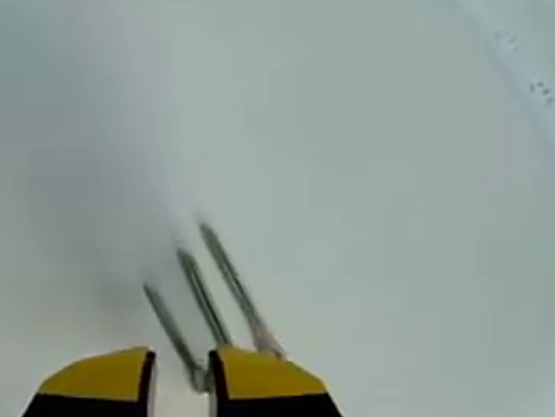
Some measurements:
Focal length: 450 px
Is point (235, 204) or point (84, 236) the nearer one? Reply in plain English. Looks like point (84, 236).
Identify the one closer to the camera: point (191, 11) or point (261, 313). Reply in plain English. Point (261, 313) sits closer.
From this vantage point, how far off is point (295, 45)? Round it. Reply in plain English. 0.20 m, roughly.
